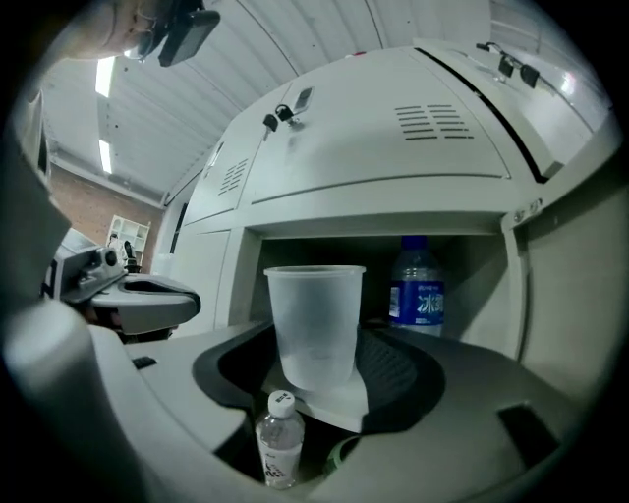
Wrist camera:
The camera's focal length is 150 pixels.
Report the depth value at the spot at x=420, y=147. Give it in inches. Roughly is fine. Approximately 4 in.
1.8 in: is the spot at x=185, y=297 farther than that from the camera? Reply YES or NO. YES
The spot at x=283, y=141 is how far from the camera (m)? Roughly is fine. Depth: 0.18 m.
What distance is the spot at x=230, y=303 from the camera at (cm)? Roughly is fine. Its depth is about 15 cm.
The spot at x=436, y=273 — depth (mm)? Roughly 136 mm from the viewpoint.
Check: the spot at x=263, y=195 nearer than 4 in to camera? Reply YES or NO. NO
